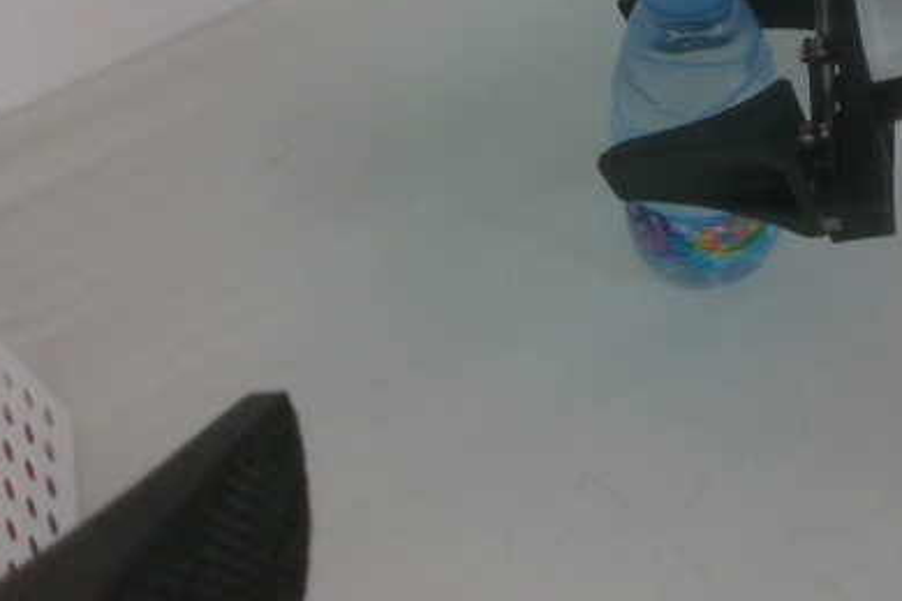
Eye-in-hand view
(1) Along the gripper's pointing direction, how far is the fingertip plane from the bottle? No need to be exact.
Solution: 25 centimeters
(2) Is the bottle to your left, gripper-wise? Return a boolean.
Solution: False
